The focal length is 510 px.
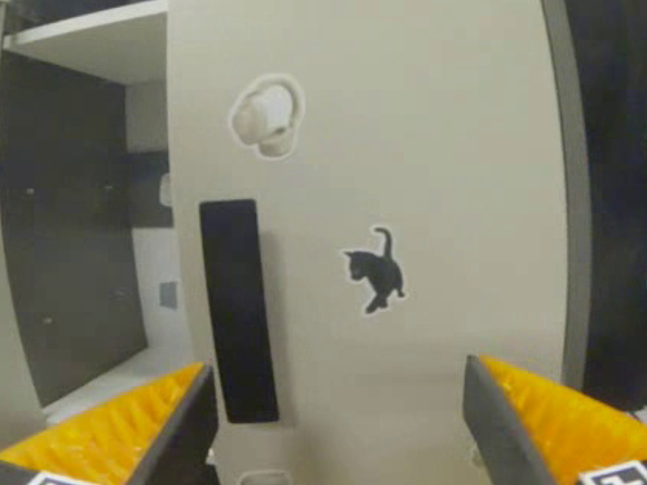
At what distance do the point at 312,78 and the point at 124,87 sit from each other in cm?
46.0

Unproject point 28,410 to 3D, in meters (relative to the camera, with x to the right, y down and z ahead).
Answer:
(-0.298, 0.209, 0.423)

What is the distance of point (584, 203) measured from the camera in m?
0.299

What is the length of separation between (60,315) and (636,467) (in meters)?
0.552

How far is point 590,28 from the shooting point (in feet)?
1.951

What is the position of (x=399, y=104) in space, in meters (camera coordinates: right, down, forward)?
(0.046, -0.093, 0.283)

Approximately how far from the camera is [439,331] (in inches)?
12.12

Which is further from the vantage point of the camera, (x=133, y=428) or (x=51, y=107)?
(x=51, y=107)

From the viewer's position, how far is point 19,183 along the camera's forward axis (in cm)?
43.0

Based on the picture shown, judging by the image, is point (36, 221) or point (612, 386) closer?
point (36, 221)

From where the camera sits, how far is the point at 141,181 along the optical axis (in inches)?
25.49

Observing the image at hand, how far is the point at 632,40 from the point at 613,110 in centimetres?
13.0

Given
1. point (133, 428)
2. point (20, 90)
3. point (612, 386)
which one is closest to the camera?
point (133, 428)

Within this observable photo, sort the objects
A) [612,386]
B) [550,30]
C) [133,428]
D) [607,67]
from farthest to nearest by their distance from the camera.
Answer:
[612,386] > [607,67] > [550,30] > [133,428]

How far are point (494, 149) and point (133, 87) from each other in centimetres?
52.8

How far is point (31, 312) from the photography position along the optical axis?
1.471 ft

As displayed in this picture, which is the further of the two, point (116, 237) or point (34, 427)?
point (116, 237)

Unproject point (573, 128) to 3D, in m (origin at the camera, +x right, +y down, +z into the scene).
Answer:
(0.167, -0.080, 0.292)

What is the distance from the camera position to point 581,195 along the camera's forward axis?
11.76 inches

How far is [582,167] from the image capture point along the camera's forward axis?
295mm

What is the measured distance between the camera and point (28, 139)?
1.436 feet

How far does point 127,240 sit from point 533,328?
533mm

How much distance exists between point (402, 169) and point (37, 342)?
0.422 m
